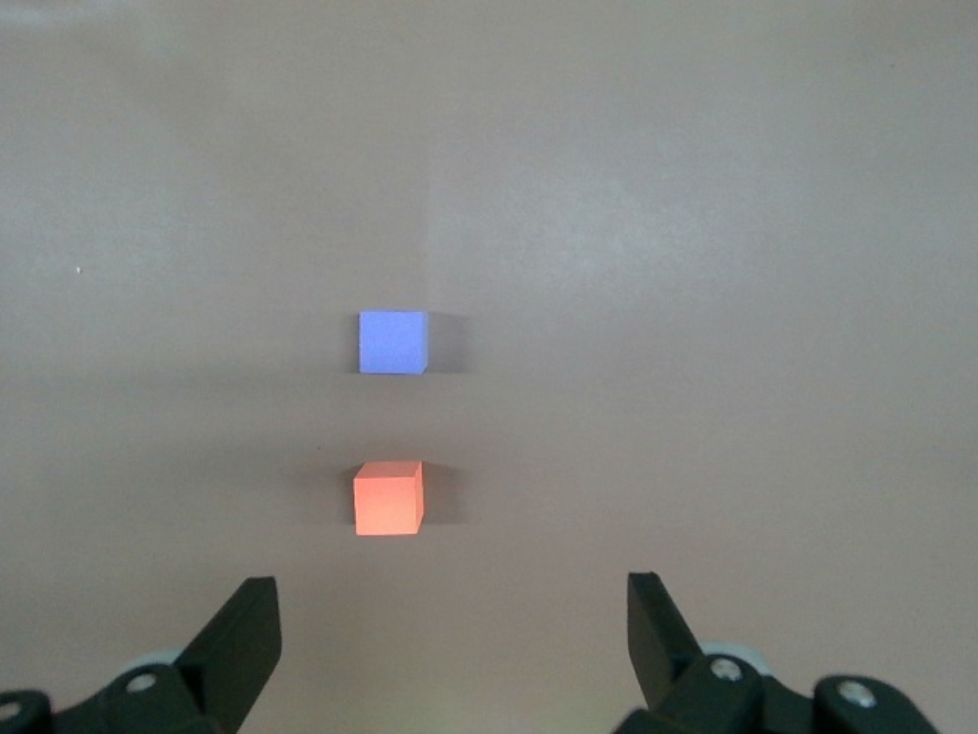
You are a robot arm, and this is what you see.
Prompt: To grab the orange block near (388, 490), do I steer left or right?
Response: left

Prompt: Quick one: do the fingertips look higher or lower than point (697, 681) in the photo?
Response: higher

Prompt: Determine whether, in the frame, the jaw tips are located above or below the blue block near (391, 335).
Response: below

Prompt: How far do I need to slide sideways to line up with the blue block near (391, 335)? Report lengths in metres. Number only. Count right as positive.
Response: -0.082

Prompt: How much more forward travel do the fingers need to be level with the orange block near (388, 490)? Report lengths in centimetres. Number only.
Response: 42.1

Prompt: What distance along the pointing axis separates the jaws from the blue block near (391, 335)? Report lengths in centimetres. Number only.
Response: 41.3

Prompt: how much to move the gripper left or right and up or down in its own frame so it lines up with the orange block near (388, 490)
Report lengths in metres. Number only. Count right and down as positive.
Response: [-0.090, 0.111]

